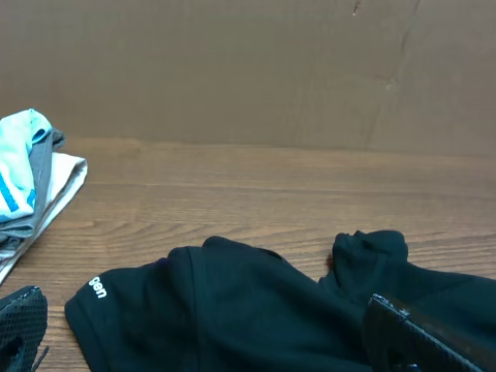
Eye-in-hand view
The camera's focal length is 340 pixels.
### To reach the white logo seen at (95,282), which way would the black cloth seen at (217,309) need to slide across the image, right or left?
left

### Would the gripper's fingertips pass the black cloth seen at (217,309) on a forward move of 200mm? Answer yes or no.
yes

### Is advancing the gripper 100mm enough to take its fingertips past the white logo seen at (95,282)? Answer yes or no.
no

